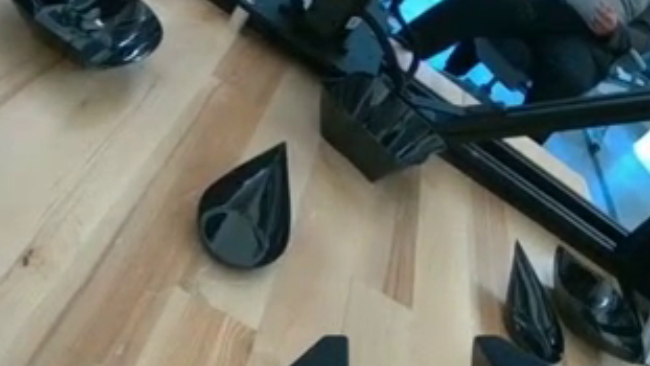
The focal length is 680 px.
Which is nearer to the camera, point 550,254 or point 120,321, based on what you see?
point 120,321

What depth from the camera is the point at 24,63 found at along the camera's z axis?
367 millimetres

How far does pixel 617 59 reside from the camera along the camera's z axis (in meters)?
2.650

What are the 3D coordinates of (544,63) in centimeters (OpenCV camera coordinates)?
(83.9, -45.0, 260.6)

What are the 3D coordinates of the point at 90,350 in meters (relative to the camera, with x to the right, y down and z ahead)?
(-0.091, 0.065, 0.262)

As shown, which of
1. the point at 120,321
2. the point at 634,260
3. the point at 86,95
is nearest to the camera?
the point at 120,321

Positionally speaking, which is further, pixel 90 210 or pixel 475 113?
pixel 475 113

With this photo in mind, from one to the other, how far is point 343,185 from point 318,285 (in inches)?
4.33

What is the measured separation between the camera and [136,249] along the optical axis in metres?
0.314

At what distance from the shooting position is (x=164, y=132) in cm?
39.2

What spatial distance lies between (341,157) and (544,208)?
22.1 centimetres

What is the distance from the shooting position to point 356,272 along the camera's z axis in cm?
39.7

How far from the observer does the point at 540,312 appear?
0.455 meters

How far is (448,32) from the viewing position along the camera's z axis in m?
2.755

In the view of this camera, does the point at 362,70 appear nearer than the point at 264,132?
No

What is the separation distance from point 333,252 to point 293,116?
0.132m

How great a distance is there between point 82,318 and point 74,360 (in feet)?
0.067

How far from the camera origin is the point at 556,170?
72.7 centimetres

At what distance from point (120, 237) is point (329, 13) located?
299 millimetres

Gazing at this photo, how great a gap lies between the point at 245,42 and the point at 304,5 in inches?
2.40

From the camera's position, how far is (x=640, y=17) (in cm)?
279.6

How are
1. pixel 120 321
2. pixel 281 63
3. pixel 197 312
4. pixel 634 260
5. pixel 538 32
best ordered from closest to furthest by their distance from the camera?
pixel 120 321 < pixel 197 312 < pixel 281 63 < pixel 634 260 < pixel 538 32

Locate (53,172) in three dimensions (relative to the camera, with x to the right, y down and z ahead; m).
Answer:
(-0.126, -0.004, 0.322)
